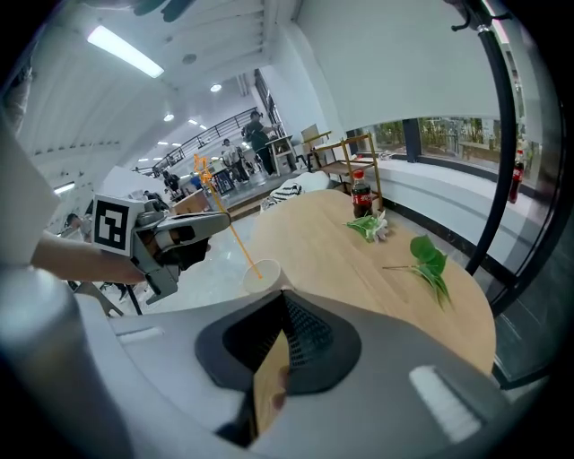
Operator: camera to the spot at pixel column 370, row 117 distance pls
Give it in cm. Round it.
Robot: 171 cm.
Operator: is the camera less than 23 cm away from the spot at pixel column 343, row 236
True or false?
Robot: False.
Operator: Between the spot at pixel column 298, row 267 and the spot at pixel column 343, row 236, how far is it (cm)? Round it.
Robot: 24 cm.
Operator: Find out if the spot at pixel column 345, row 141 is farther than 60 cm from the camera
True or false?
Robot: True.
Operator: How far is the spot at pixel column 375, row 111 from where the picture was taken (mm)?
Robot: 1559 mm.
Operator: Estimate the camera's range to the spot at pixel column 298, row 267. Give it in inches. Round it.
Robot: 20 in.
